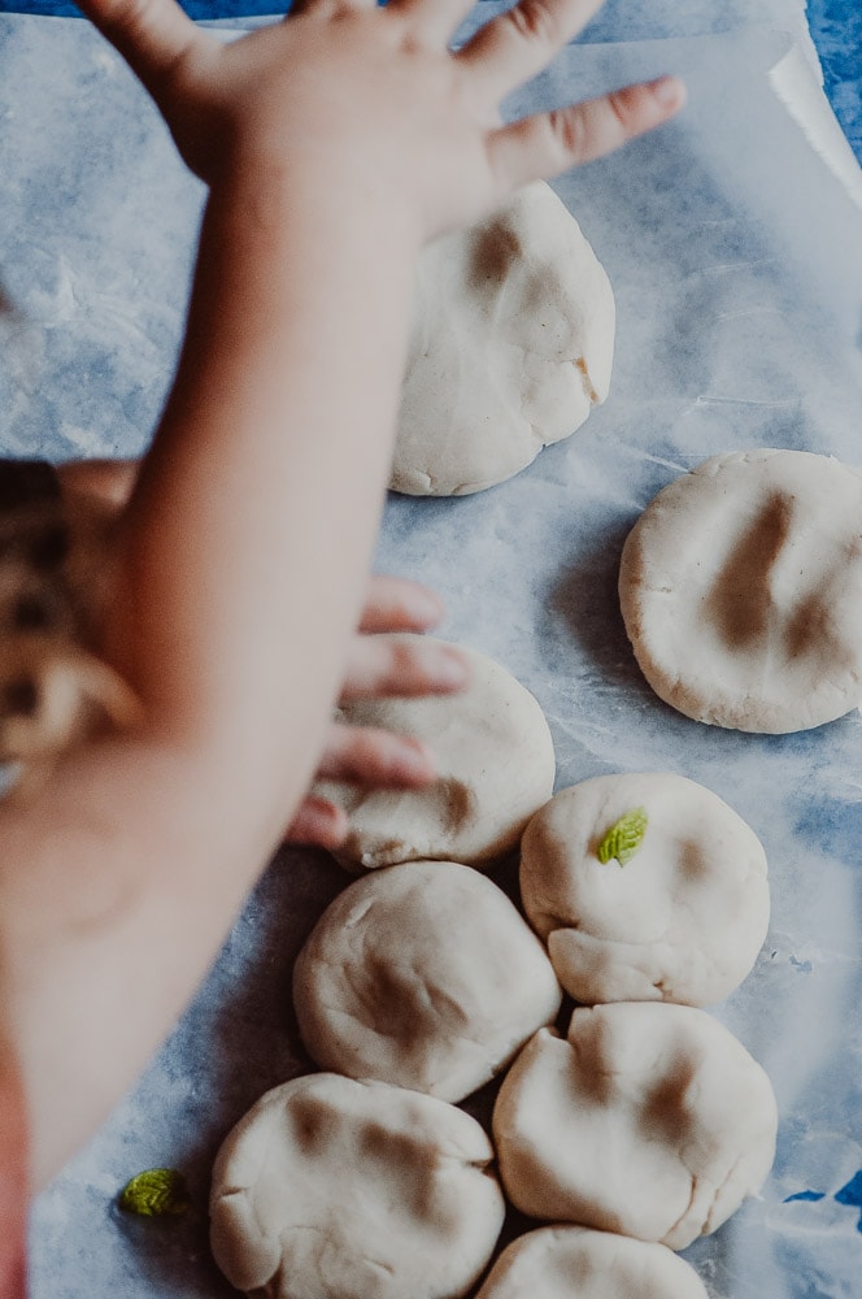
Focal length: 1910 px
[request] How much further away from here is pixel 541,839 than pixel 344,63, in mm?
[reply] 98mm
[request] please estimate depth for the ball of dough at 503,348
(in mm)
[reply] 406mm
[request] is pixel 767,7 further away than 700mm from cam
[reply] no
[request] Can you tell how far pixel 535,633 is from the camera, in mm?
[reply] 408mm
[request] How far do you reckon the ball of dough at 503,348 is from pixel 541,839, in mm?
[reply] 106mm
